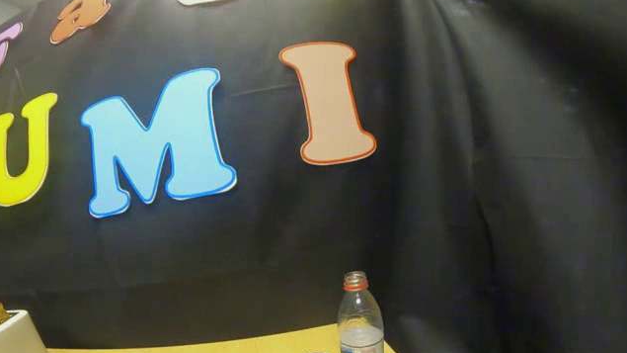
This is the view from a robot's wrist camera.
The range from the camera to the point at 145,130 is 60.3 centimetres.
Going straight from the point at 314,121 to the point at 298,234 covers 25.9 centimetres.
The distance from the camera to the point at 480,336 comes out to 54.0 centimetres.
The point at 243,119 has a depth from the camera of 62.0 centimetres.
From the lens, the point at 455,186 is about 60.4 centimetres away.
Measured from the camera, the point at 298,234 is 61.7 centimetres away.
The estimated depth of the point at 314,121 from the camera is 62.7 centimetres.
